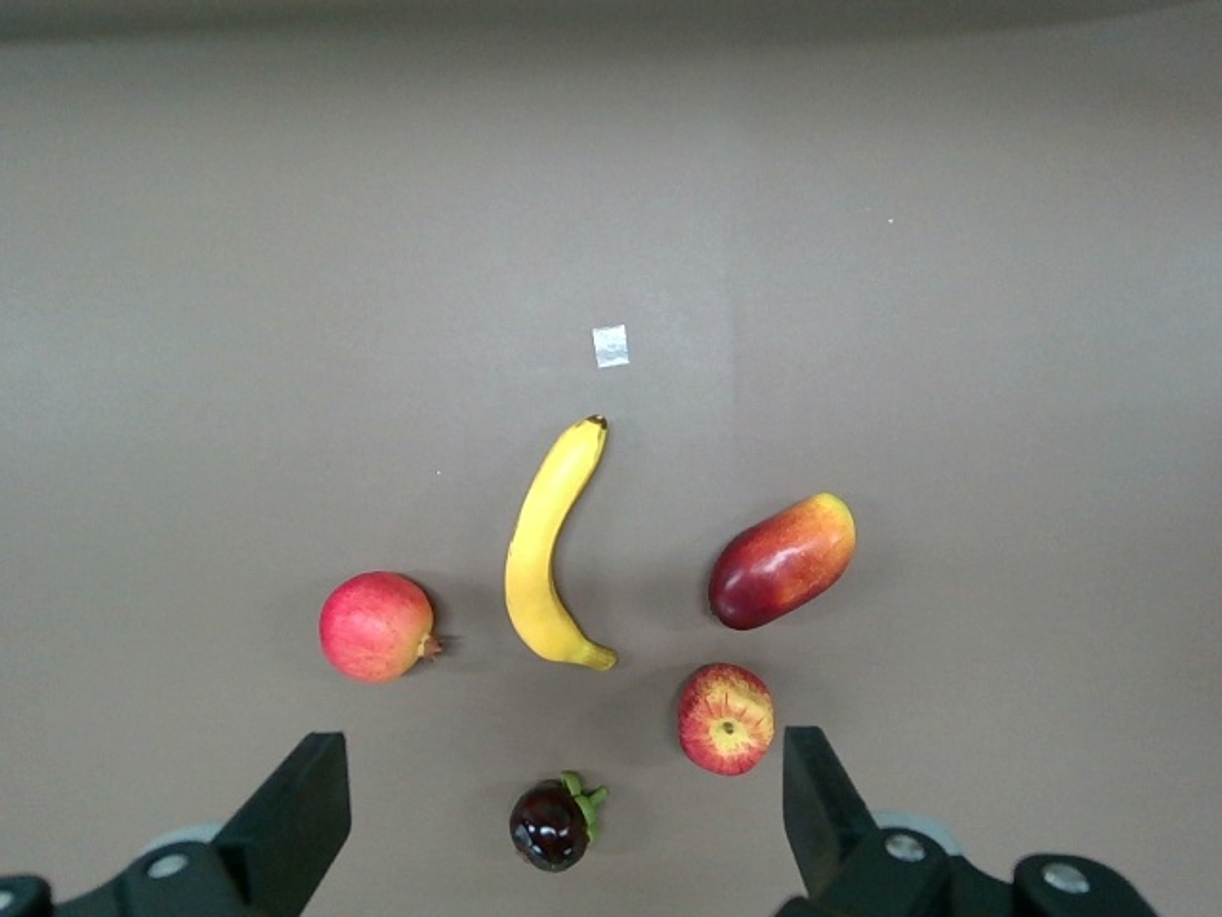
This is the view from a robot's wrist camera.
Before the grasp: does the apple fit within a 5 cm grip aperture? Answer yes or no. No.
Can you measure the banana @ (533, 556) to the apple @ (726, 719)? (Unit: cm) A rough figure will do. 18 cm.
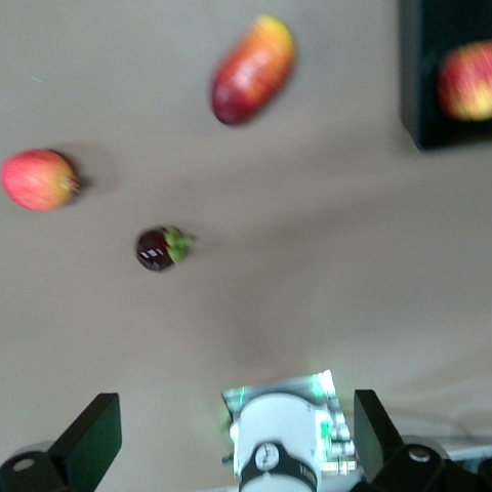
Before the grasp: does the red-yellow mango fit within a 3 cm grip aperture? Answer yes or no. No.
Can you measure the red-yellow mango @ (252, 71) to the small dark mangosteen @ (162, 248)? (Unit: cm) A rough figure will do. 24 cm.
